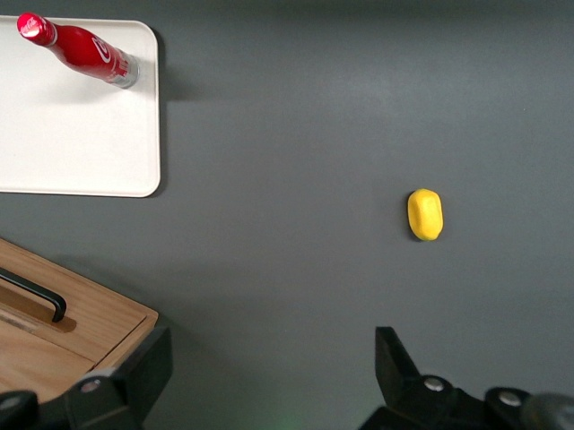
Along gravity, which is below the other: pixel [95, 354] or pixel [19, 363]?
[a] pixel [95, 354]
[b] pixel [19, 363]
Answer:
a
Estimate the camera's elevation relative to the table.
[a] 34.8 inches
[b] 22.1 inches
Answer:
b
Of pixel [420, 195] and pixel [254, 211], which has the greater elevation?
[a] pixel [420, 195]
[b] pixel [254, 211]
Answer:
a
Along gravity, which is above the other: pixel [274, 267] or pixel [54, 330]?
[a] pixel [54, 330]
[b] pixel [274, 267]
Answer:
a
